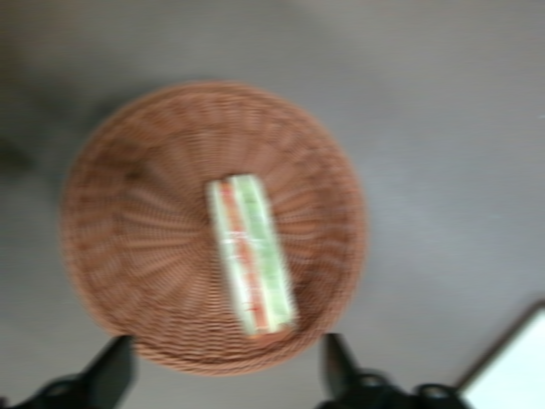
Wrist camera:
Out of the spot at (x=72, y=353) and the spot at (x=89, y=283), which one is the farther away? the spot at (x=72, y=353)
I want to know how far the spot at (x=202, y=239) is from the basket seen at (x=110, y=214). about 9.8 cm
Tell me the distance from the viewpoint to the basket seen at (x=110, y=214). about 34.1 cm
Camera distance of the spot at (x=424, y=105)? about 35.0 cm
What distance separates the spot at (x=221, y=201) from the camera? about 30.6 cm
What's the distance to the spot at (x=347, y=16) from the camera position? about 32.9 cm
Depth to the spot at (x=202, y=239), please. about 35.0 cm
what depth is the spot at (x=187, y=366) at about 33.9 cm
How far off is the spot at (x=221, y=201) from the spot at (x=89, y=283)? about 15.9 cm
